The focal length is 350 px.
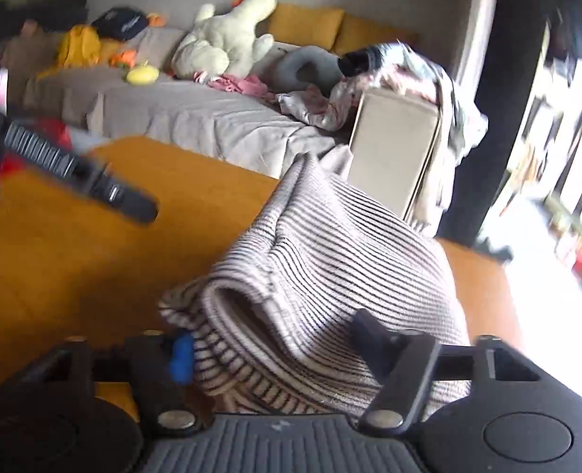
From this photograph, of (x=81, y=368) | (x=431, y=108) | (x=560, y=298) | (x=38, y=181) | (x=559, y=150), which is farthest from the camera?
(x=559, y=150)

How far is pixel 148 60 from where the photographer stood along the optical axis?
1.769 m

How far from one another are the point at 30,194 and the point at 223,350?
33.2 cm

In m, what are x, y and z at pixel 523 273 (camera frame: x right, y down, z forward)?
(1.293, 0.207, 1.643)

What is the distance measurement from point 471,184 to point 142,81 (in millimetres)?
1562

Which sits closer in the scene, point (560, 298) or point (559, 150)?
point (560, 298)

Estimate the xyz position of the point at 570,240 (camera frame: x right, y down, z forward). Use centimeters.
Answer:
(226.5, 4.2, 219.0)

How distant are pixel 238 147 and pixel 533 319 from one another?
144.4 cm

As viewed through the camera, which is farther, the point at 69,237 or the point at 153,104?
the point at 153,104

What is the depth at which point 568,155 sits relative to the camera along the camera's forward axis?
300.0cm

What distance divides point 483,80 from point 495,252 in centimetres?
92.7

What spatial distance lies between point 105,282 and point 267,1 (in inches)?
70.83

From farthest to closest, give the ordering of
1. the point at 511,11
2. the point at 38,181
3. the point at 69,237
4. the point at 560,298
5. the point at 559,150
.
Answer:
the point at 559,150, the point at 560,298, the point at 511,11, the point at 38,181, the point at 69,237

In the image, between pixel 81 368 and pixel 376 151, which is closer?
pixel 81 368

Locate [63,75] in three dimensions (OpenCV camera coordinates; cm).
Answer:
(-117.6, -83.6, 140.6)

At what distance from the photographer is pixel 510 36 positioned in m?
1.070

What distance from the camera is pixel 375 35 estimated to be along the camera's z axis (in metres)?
1.514

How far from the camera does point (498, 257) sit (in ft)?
5.485

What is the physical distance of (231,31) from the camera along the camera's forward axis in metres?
1.494

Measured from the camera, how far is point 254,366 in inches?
4.92

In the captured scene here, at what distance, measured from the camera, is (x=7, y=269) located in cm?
21.2

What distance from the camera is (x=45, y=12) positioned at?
5.764 feet

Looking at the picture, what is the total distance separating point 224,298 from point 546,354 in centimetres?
149.5
